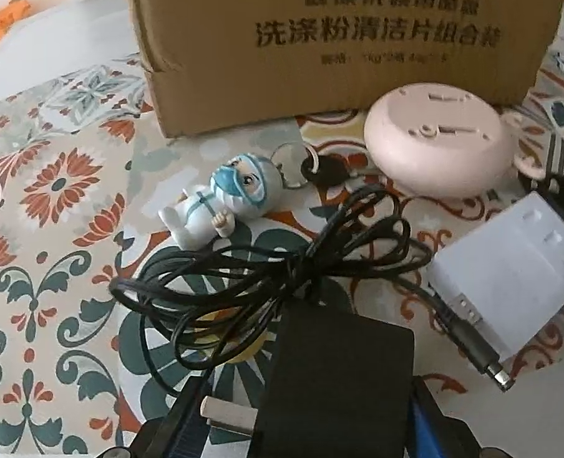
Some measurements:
Query: How much more depth does the point at (433, 121) have than the point at (180, 362)?
Result: around 0.033 m
Query: Which of the point at (52, 354) and the point at (226, 139) is the camera farther from?
Result: the point at (226, 139)
Query: Camera-wise, the point at (93, 440) or the point at (97, 334), which is closer?
Result: the point at (93, 440)
Query: What depth does the camera see the point at (105, 113) at?
Result: around 0.230 m
Query: How far apart are the point at (180, 362) and the point at (52, 354) in real space, point to point?
Result: around 0.063 m
